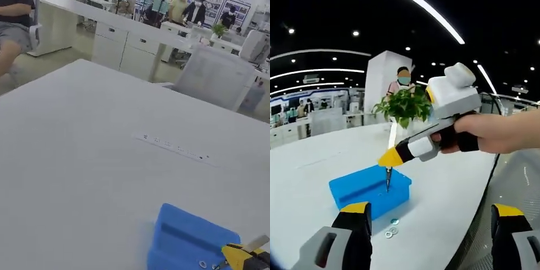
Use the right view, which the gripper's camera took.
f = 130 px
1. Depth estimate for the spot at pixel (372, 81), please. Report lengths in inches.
Approximately 124.8 in.
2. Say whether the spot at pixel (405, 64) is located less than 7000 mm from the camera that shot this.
yep
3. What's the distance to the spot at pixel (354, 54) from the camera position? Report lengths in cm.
311.2 cm, roughly.
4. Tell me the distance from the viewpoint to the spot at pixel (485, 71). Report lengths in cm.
The spot at pixel (485, 71) sits about 303.2 cm away.
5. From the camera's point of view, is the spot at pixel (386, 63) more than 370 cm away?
nope
